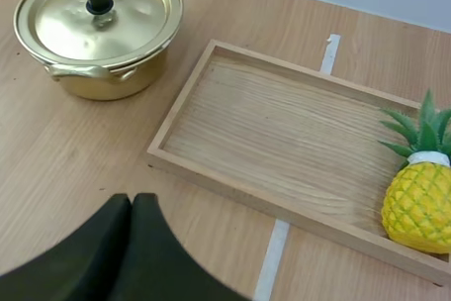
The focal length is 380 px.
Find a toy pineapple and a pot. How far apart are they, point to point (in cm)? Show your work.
Toy pineapple: at (427, 208), depth ≈ 27.0 cm
Pot: at (100, 22), depth ≈ 37.5 cm
Offset in the image plane ≈ 29.7 cm
Depth offset = 37.5 - 27.0 = 10.5 cm
Distance = sqrt(offset in the image plane^2 + depth offset^2) = sqrt(29.7^2 + 10.5^2) = 31.5 cm
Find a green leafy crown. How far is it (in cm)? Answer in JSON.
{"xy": [432, 136], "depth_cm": 30.1}
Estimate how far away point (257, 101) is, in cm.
39.7
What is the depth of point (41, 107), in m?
0.408
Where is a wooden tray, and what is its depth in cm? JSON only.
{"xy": [278, 136], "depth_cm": 37.2}
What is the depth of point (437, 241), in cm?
26.7
